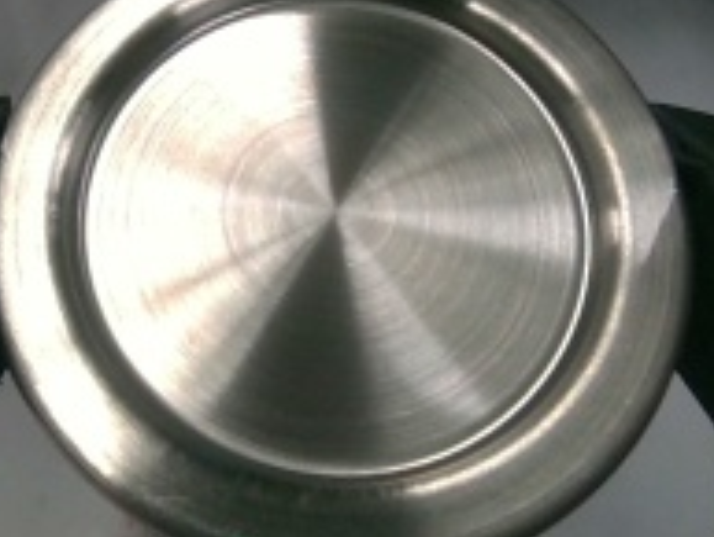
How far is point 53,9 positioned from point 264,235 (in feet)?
0.487

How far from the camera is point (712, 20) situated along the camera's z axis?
23.5 centimetres

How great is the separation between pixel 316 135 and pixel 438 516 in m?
0.041

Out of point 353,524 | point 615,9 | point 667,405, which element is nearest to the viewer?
point 353,524

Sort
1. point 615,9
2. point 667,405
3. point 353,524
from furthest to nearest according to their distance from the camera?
point 615,9
point 667,405
point 353,524

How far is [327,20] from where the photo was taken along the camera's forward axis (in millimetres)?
90

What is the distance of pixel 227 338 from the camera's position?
0.080 m

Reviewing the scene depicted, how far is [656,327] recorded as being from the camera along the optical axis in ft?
0.275

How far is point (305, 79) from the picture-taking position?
0.089 m

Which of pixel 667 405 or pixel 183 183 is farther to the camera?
pixel 667 405

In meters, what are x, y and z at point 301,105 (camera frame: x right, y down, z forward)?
(-0.006, -0.018, 0.088)

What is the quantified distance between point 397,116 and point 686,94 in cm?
15.9

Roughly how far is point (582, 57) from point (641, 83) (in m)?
0.141

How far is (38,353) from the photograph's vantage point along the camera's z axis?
77 millimetres

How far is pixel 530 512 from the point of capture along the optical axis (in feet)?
0.252

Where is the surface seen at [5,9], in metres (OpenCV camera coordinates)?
(-0.091, -0.067, 0.196)

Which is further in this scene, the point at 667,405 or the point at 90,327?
the point at 667,405

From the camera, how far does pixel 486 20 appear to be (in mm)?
91

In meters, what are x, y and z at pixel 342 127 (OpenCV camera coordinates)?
(-0.002, -0.015, 0.088)

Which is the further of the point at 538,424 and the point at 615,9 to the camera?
the point at 615,9

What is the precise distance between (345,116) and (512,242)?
22 millimetres

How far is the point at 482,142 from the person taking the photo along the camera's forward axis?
88 millimetres
